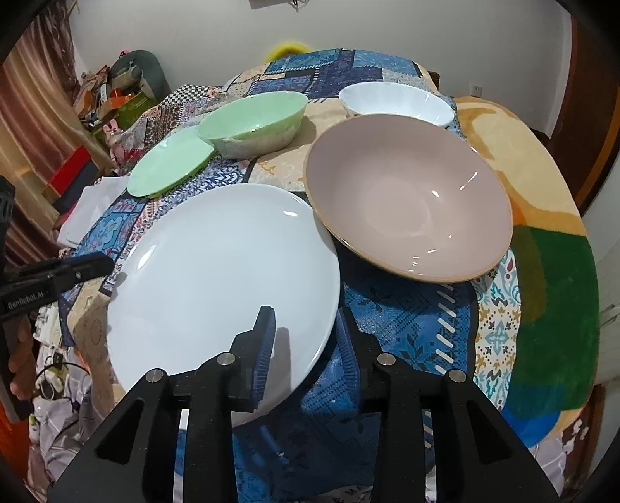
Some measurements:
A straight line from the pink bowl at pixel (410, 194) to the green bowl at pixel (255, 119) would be 232 millimeters long.
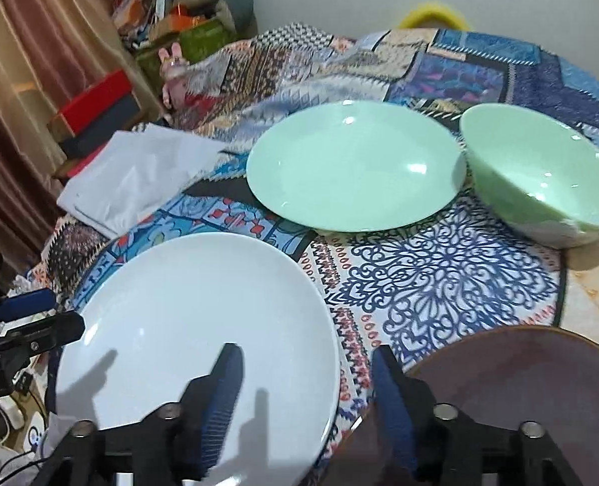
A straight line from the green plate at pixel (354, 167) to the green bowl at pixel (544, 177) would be 159 millimeters long.
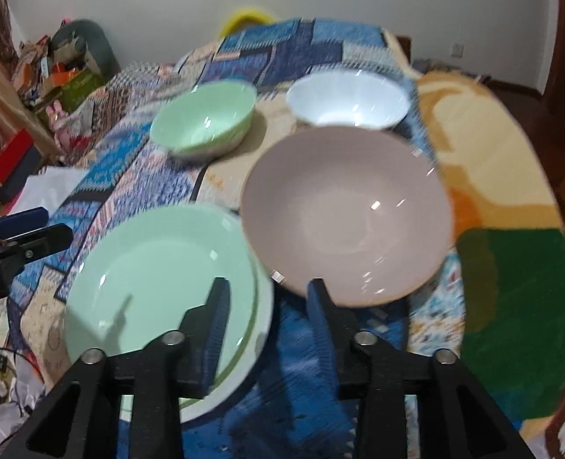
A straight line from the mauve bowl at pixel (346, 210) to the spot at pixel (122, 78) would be 987 millimeters long.
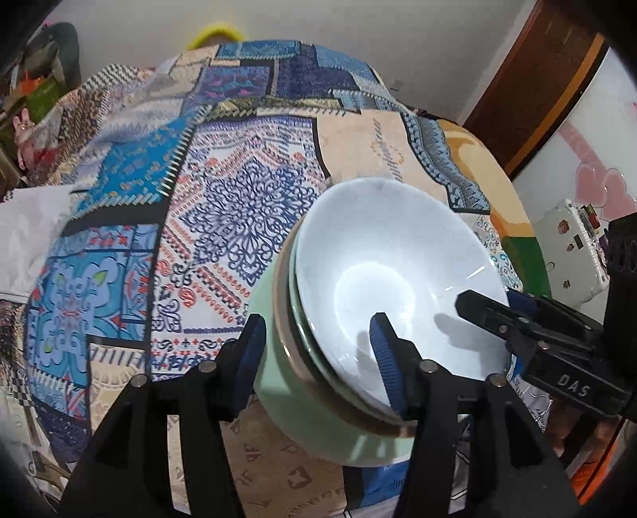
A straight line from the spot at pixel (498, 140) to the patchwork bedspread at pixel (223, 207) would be 2054 millimeters long.
